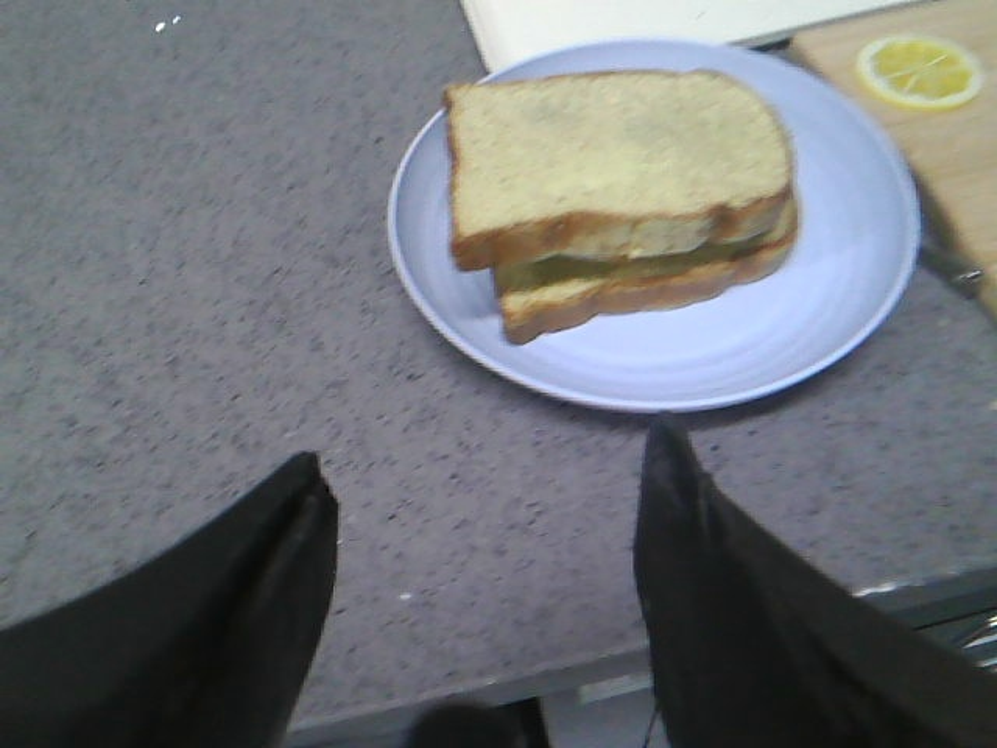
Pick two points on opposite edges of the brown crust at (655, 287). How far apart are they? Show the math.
True size ≈ 12.8 cm
Opposite edges: (505, 335), (792, 245)
Size in pixels = √((792 - 505)² + (335 - 245)²) = 301 px
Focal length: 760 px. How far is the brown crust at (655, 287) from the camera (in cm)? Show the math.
Distance = focal length × true size / size in pixels = 760 × 12.8 / 301 = 32.3 cm
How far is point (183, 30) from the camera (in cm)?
51.2
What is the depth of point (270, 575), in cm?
8.9
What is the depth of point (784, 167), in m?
0.303
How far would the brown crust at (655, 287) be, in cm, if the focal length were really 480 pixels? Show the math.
Distance = focal length × true size / size in pixels = 480 × 12.8 / 301 = 20.4 cm
